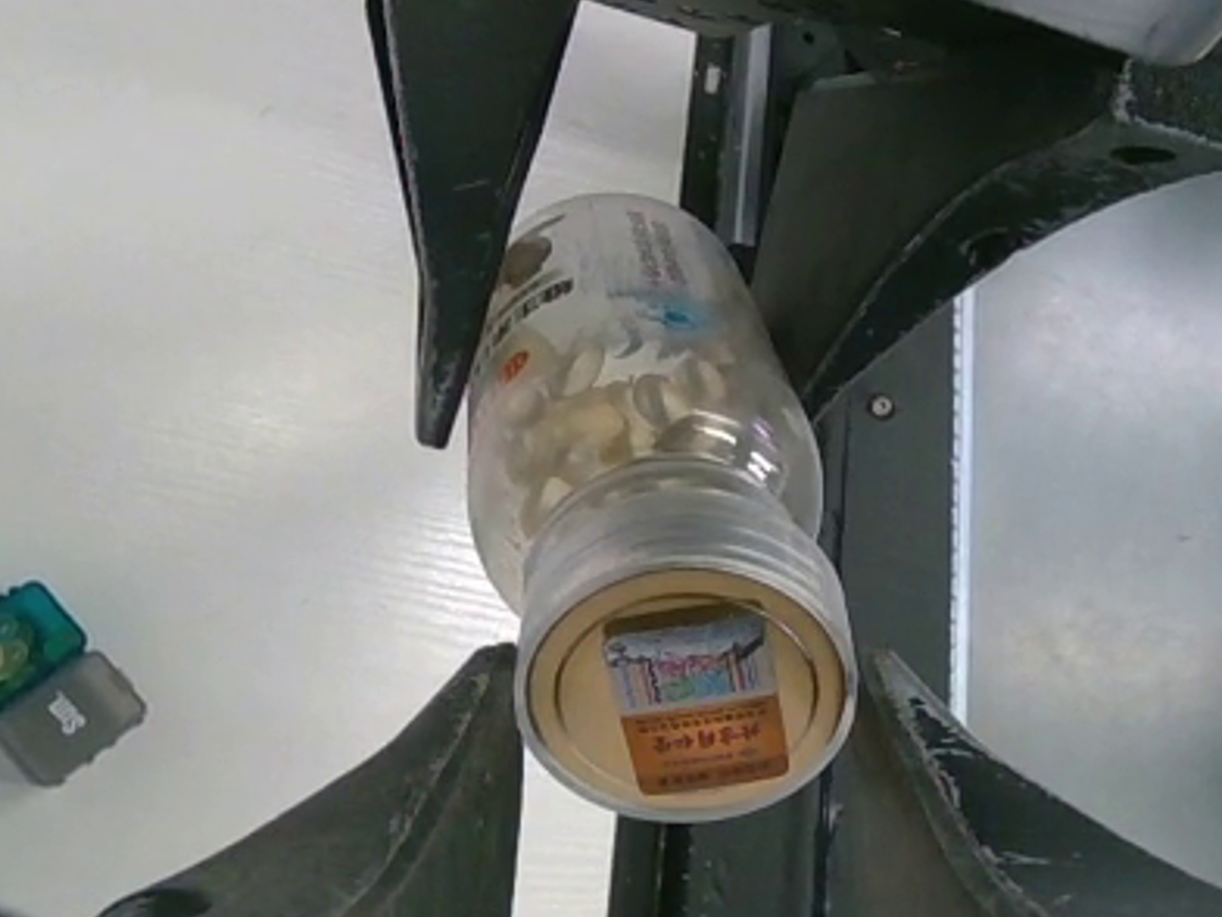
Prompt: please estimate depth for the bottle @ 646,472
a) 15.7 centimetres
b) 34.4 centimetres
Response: a

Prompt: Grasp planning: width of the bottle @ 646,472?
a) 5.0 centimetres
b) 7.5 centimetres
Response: a

